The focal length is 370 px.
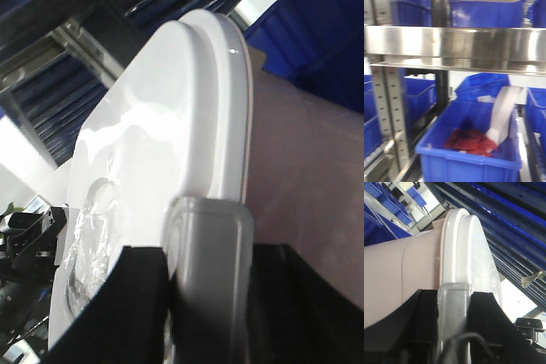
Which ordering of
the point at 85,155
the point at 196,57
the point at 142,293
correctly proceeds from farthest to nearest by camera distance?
the point at 85,155
the point at 196,57
the point at 142,293

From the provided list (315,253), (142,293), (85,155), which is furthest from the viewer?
(85,155)

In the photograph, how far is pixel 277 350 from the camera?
0.233 feet

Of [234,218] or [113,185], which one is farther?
[113,185]

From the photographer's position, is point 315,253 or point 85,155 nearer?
point 315,253

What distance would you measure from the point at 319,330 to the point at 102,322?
0.042 metres

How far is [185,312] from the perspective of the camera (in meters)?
0.098

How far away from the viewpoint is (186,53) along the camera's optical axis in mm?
117

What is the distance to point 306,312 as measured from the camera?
0.257ft

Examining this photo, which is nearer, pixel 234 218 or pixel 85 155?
pixel 234 218

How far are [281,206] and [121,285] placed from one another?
0.069 meters

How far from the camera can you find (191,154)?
104mm

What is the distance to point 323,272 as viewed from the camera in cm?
15.3

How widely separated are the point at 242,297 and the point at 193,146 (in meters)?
0.042

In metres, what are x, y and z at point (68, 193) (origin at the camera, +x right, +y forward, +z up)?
(-0.090, 0.303, -0.009)

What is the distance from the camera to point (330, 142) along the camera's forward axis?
161 mm

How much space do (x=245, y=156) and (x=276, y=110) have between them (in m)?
0.054

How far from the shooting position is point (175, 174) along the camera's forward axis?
11.1cm

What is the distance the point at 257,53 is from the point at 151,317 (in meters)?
0.133

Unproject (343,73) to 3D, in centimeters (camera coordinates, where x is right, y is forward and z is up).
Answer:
(34.6, 78.8, 23.4)

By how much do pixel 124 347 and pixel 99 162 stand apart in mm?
171

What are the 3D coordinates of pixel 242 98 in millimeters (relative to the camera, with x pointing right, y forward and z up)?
(17, 107, 24)

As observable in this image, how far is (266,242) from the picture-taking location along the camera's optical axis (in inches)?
5.62
